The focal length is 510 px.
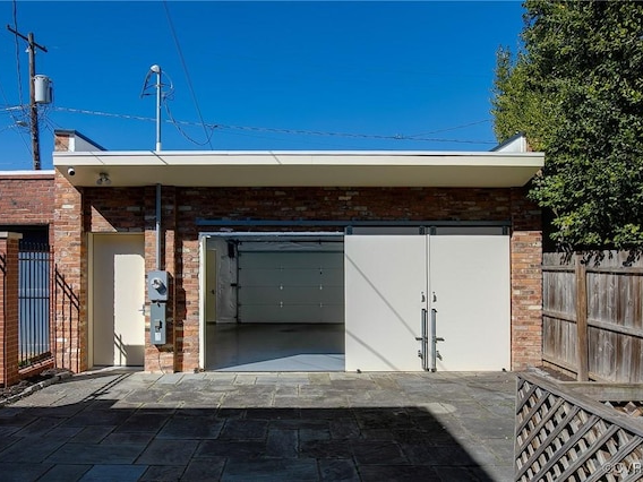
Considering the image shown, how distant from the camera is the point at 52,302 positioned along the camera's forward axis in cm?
729

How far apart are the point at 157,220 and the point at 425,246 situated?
3918 mm

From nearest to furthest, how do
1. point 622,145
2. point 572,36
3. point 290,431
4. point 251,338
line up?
point 290,431, point 622,145, point 572,36, point 251,338

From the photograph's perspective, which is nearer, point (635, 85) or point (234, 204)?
point (635, 85)

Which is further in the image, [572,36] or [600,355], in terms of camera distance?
[572,36]

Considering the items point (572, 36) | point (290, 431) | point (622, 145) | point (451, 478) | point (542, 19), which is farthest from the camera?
point (542, 19)

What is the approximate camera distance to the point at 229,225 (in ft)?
24.2

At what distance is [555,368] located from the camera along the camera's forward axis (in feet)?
23.3

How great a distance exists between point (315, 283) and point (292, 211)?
6.64 meters

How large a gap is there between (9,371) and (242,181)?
3791 millimetres

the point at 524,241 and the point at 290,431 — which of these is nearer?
the point at 290,431

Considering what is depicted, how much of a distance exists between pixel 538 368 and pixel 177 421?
5.08 metres

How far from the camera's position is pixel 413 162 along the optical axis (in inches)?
263

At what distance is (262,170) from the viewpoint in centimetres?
681

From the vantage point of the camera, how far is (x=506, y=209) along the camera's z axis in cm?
764

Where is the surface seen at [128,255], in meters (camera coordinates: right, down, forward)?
(-2.98, 0.22, 7.76)

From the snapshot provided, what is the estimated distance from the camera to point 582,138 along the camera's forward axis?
6.34 metres

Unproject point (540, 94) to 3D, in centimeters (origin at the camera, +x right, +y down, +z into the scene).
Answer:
(523, -350, 1221)

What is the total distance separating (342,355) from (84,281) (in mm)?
4360

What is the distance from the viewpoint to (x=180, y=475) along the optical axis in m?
3.83

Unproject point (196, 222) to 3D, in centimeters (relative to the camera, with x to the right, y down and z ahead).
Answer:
(-184, -28, 741)

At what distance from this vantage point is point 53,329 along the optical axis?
727 centimetres

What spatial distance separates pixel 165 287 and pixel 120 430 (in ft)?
8.45
